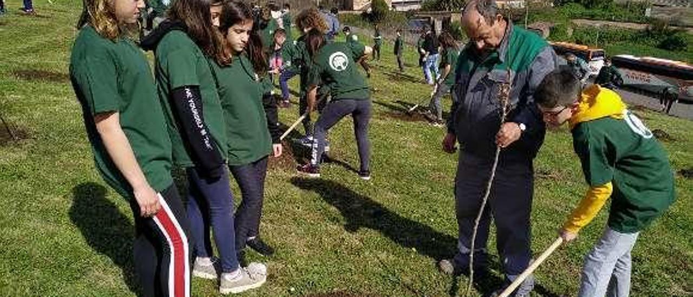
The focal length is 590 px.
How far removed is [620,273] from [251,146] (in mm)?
2794

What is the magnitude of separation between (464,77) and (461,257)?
1.62 m

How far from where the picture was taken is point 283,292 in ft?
15.3

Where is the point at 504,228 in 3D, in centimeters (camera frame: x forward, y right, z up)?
(456, 123, -62)

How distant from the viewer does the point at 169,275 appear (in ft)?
10.8

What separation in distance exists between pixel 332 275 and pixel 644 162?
8.55 ft

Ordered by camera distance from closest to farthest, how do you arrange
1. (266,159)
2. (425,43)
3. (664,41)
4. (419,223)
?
(266,159) < (419,223) < (425,43) < (664,41)

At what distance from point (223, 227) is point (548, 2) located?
232 ft

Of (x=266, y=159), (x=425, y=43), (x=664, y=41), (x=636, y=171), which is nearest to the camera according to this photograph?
(x=636, y=171)

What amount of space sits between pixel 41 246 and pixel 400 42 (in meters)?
22.5

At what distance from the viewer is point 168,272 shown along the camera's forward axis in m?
3.28

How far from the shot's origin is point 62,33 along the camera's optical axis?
1806 centimetres

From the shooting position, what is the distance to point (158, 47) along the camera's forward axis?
344 centimetres

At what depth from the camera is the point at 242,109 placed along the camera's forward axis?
13.5 feet

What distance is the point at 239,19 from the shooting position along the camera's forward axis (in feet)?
12.3

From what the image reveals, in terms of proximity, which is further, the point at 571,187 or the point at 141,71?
the point at 571,187

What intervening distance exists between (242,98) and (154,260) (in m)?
1.30

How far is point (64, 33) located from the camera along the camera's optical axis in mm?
18203

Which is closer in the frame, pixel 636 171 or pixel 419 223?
pixel 636 171

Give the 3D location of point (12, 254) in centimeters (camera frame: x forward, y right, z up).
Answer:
(471, -268, -85)

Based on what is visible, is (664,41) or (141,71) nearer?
(141,71)

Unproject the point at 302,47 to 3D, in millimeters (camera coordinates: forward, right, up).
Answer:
(8992, -675, 1545)

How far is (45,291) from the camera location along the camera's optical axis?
14.0ft
